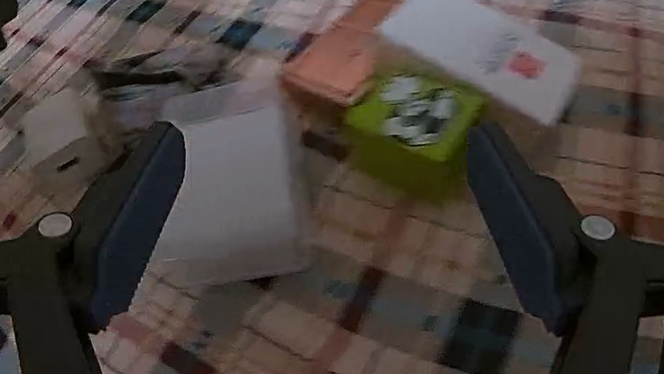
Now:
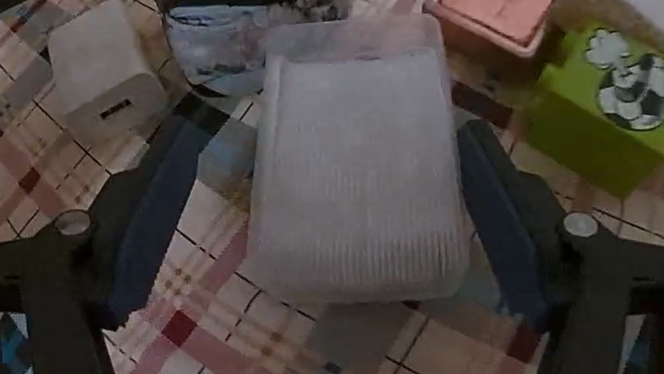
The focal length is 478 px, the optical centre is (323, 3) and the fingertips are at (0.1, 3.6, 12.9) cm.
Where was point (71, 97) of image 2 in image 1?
[37, 155]
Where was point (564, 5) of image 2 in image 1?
[379, 62]
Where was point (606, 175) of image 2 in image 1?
[417, 187]
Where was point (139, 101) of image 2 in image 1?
[85, 158]
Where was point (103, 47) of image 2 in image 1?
[60, 119]
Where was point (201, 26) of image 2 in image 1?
[121, 100]
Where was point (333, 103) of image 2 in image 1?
[202, 144]
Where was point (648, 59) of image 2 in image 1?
[437, 92]
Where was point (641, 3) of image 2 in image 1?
[428, 50]
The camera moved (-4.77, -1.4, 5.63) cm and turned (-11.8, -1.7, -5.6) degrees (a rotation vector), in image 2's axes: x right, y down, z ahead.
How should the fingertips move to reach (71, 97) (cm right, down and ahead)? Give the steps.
Same point in image 1: (37, 155)
Lens distortion: too large to triangulate
Estimated depth: about 14.5 cm
Right of the camera: about -8.6 cm
Down from the camera: about 3.2 cm
Offset = (right, down, depth) - fingertips = (-8.6, 3.2, 14.5) - (0.1, 3.6, 12.9) = (-8.7, -0.4, 1.6) cm
Between the fingers? no
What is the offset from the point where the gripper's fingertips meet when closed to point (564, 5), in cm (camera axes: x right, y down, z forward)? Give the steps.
Same point in image 1: (379, 62)
Lens distortion: too large to triangulate
Estimated depth: about 13.3 cm
Right of the camera: about 7.4 cm
Down from the camera: about 0.1 cm
Offset = (right, down, depth) - fingertips = (7.4, 0.1, 13.3) - (0.1, 3.6, 12.9) = (7.3, -3.5, 0.4) cm
Between the fingers? no
